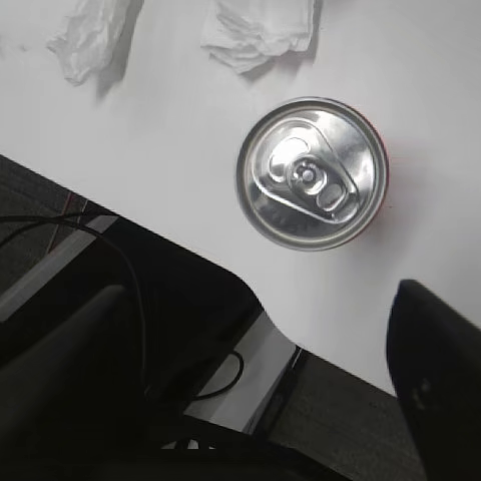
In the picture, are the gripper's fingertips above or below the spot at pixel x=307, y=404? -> above
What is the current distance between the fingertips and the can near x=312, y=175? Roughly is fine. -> 7cm
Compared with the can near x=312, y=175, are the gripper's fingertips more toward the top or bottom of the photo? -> bottom
